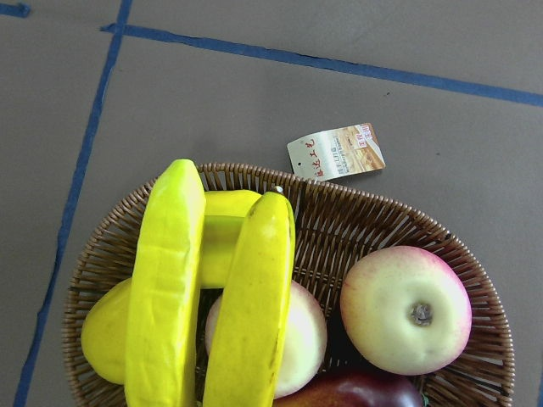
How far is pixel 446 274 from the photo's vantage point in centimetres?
23.8

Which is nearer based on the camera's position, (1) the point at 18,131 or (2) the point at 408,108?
(2) the point at 408,108

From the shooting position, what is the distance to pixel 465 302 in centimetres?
23.5

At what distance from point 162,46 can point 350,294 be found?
10.35 inches

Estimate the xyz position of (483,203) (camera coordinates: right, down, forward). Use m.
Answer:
(0.169, 0.001, 0.314)

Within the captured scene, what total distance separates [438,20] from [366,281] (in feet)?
0.77

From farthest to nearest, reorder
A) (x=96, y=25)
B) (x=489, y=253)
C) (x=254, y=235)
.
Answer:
(x=96, y=25)
(x=489, y=253)
(x=254, y=235)

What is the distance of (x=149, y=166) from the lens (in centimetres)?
33.5

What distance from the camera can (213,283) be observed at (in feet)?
0.84

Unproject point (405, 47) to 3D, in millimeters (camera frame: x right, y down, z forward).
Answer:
(112, -131, 331)

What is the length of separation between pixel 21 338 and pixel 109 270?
108mm

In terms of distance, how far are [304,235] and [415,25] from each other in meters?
0.20

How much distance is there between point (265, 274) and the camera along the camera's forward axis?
0.700ft

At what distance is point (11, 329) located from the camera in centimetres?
32.8

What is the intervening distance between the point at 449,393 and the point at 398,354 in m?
0.09

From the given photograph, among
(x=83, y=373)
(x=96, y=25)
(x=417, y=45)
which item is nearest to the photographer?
(x=83, y=373)

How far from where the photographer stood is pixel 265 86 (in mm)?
336

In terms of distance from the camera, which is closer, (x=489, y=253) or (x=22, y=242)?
(x=489, y=253)

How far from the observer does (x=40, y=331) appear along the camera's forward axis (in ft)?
1.07

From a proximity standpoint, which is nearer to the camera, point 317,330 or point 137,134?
point 317,330

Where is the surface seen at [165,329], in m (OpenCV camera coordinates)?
(-0.057, 0.067, 0.207)

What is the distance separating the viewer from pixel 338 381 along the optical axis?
0.25 m

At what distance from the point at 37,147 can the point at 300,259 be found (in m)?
0.25
